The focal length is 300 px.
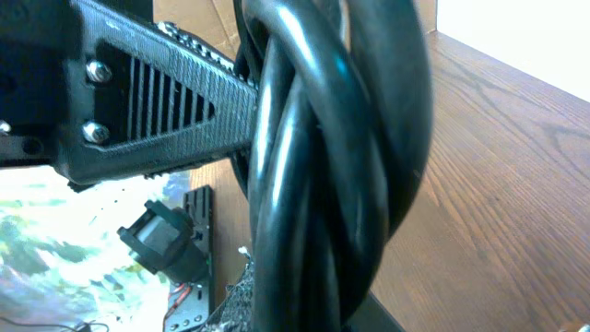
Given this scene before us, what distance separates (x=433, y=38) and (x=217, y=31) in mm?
630

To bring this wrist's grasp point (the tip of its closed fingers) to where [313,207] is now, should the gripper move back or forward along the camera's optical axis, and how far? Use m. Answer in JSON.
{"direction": "back", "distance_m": 0.033}

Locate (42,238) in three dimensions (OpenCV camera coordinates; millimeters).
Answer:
(-1013, 299, 1202)

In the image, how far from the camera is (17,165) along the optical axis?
107 mm

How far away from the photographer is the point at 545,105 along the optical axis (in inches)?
22.29

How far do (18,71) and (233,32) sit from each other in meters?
0.805

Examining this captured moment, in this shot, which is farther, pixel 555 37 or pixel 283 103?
pixel 555 37

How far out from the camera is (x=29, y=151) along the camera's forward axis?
0.351 feet

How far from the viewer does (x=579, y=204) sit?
417 mm

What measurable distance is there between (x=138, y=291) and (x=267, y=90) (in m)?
1.819

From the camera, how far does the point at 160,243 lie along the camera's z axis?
402 mm

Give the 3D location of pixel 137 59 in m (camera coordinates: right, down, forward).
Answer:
(-0.050, -0.034, 0.095)

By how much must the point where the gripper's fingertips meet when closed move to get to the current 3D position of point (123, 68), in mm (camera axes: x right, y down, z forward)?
(-56, -67, 5)

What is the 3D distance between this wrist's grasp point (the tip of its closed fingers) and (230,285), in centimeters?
43.1

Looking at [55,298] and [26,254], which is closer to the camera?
[26,254]

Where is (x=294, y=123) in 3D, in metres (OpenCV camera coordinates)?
(0.000, -0.008, 0.060)

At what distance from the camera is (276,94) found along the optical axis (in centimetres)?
6.3

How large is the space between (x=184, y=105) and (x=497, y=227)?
18.93 inches

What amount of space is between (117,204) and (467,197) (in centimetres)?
51.7

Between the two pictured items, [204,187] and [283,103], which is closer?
[283,103]

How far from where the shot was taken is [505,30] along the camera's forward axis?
670 millimetres

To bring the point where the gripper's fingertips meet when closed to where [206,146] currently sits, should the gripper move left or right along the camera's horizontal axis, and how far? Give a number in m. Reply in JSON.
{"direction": "left", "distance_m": 0.025}

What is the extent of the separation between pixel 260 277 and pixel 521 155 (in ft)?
1.946

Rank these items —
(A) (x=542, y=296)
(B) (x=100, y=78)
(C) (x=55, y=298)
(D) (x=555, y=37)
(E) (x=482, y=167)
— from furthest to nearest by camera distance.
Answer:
(C) (x=55, y=298), (D) (x=555, y=37), (E) (x=482, y=167), (A) (x=542, y=296), (B) (x=100, y=78)

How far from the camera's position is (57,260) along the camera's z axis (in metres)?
1.298

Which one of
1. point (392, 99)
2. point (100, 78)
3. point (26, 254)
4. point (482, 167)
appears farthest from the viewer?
point (26, 254)

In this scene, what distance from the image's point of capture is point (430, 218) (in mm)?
468
